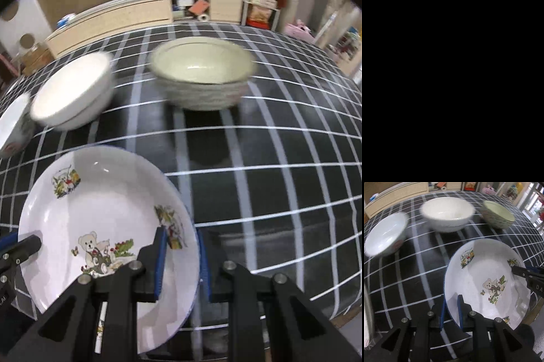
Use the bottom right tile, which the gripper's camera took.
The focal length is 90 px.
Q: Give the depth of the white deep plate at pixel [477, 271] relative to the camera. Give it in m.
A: The white deep plate at pixel [477, 271] sits about 0.149 m away.
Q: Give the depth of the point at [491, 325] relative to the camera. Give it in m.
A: The point at [491, 325] sits about 0.059 m away.
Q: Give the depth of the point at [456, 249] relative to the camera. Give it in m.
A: The point at [456, 249] sits about 0.159 m away.
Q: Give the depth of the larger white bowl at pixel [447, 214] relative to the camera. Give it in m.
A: The larger white bowl at pixel [447, 214] sits about 0.167 m away.
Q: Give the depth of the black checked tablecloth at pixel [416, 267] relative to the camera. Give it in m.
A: The black checked tablecloth at pixel [416, 267] sits about 0.139 m away.
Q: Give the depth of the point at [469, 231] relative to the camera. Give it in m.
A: The point at [469, 231] sits about 0.179 m away.
